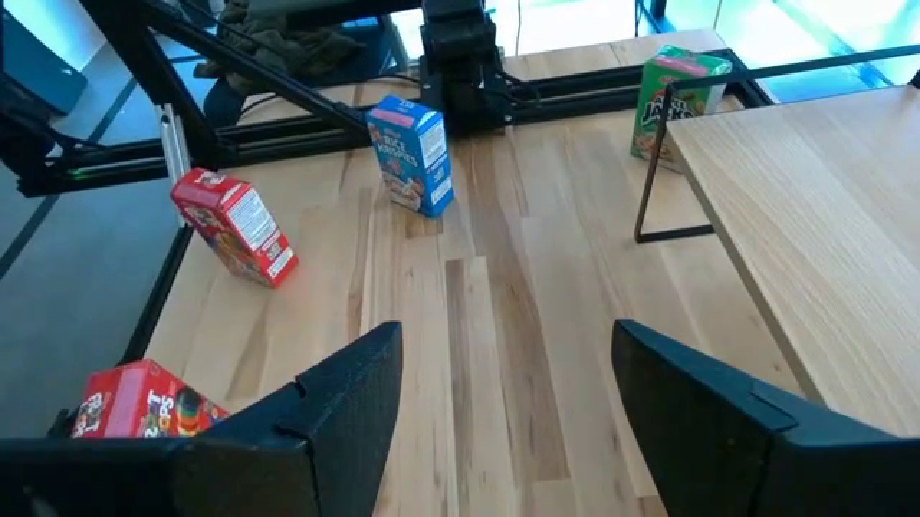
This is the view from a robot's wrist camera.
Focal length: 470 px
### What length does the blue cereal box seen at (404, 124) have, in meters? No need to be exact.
about 0.13 m

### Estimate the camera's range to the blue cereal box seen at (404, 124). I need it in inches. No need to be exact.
about 18 in

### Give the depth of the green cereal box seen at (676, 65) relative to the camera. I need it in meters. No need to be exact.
about 0.47 m

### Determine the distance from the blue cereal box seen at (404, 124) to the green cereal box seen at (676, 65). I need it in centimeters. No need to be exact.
about 28 cm

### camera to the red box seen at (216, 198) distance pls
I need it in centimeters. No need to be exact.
about 42 cm

